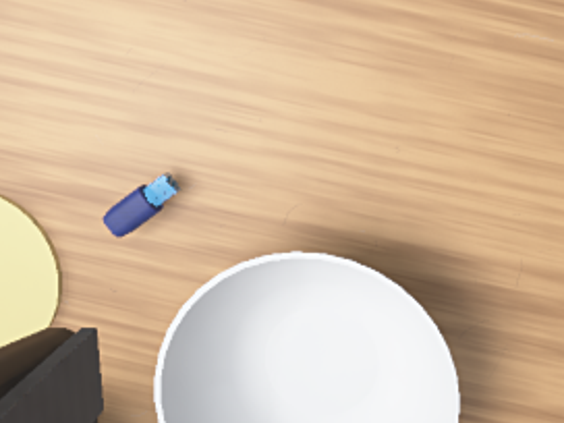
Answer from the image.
The depth of the bowl at (x=307, y=397) is 15.9 in.
Seen from the camera, the plug at (x=139, y=206) lies at a depth of 15.3 in.
The depth at point (x=102, y=233) is 16.3 in.
Point (x=150, y=347) appears at a camera distance of 16.7 in.
